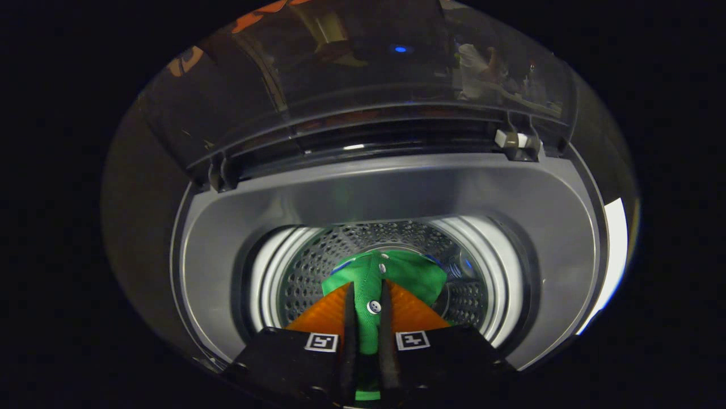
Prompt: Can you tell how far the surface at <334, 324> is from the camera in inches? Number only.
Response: 3.3

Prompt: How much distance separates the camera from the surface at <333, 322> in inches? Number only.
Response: 3.5

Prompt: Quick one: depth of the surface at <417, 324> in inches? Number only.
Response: 3.3

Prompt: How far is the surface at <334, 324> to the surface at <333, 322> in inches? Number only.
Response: 0.1

